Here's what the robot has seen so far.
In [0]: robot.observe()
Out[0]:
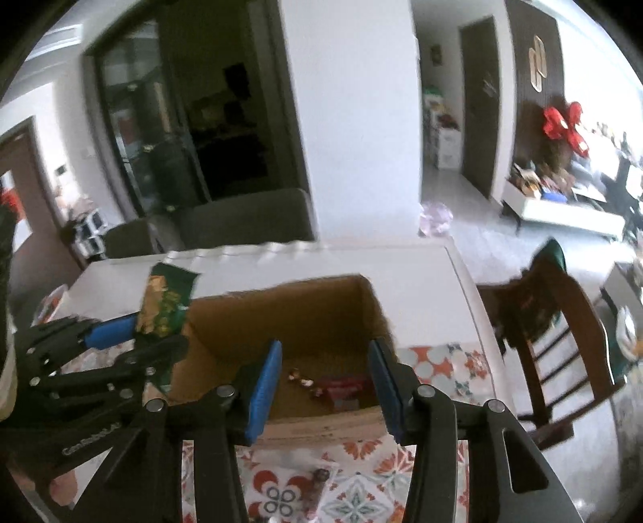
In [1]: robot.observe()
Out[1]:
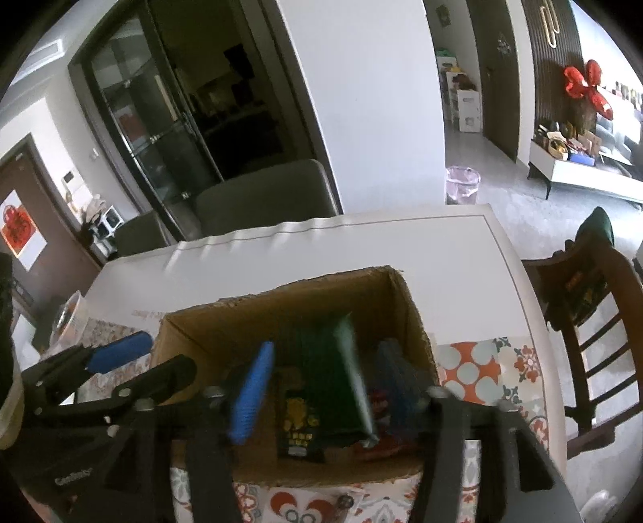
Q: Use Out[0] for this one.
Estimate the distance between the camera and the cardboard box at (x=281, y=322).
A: Depth: 295 millimeters.
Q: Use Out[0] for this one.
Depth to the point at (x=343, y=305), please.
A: I'd say 289 millimeters.
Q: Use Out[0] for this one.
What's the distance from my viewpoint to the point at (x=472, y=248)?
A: The depth is 1617 millimeters.
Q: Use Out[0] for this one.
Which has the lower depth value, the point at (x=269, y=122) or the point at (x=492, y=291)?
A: The point at (x=492, y=291), it seems.
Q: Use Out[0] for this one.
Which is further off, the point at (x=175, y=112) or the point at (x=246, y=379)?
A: The point at (x=175, y=112) is deeper.
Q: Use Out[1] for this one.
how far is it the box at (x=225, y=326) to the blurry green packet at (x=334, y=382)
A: The distance is about 156 millimeters.
